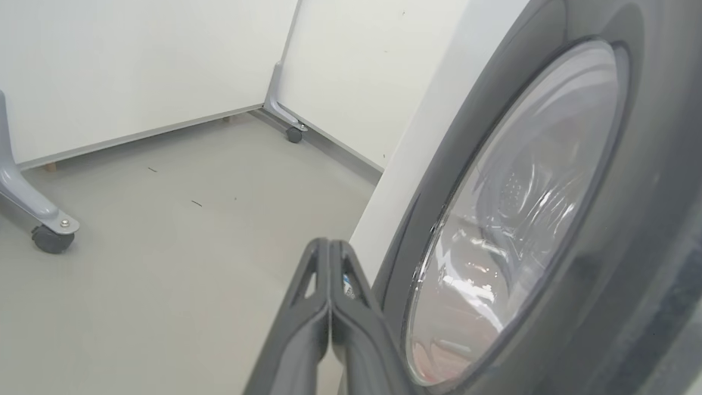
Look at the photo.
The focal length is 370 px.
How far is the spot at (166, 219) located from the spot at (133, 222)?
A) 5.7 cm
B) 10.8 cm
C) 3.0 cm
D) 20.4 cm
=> A
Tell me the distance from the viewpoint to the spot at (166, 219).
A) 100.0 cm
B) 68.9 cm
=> B
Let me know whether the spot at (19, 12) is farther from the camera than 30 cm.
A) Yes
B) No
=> A
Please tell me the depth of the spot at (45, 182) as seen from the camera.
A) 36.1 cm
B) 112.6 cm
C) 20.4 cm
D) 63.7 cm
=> D
